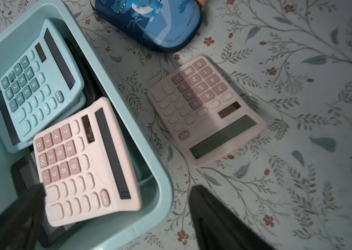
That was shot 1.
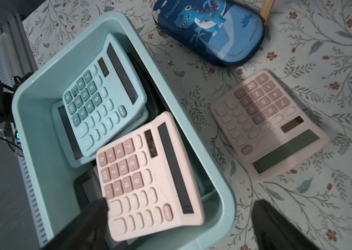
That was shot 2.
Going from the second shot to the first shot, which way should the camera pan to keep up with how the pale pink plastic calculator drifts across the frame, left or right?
left
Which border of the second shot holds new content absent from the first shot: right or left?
left
